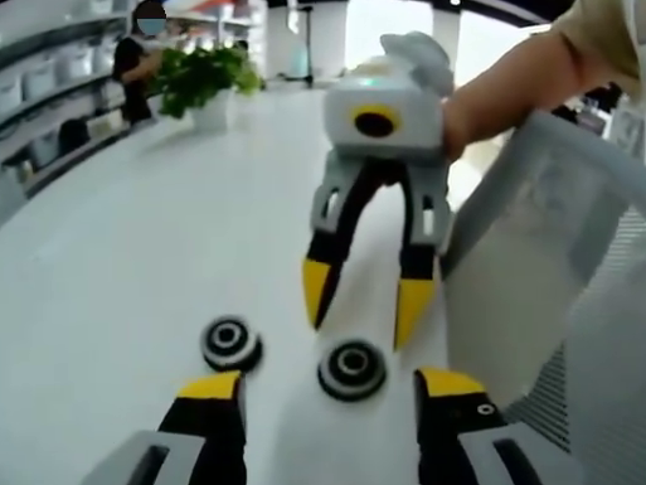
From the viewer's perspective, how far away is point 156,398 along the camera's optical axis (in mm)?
140

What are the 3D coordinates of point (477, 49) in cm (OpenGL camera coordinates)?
(275.7, 348.8, -327.2)

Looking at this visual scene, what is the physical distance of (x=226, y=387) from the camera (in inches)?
3.56

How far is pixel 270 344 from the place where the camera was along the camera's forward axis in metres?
0.185

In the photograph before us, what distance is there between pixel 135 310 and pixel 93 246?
0.183 metres

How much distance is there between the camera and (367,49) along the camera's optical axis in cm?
385.1

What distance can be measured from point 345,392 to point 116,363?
0.609 ft

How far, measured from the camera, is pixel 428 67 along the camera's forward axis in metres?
0.120

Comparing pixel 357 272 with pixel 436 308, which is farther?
pixel 357 272

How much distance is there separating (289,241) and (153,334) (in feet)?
0.547

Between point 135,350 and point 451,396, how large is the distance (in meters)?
0.224

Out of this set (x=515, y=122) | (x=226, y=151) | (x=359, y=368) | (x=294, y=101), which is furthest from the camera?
(x=294, y=101)

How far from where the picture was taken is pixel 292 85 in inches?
70.13

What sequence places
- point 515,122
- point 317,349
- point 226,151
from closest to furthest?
point 317,349 → point 515,122 → point 226,151

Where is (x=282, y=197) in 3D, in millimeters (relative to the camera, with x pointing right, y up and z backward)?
(-56, 63, -366)

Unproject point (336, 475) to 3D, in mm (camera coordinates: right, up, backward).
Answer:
(8, -133, -110)

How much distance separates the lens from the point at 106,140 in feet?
5.535

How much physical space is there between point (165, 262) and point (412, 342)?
0.256 m

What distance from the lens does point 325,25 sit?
3.711 metres

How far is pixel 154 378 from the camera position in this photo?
0.152 m

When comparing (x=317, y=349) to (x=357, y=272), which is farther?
(x=357, y=272)

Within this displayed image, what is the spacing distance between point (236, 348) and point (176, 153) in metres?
0.608

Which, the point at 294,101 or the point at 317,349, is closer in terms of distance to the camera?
the point at 317,349
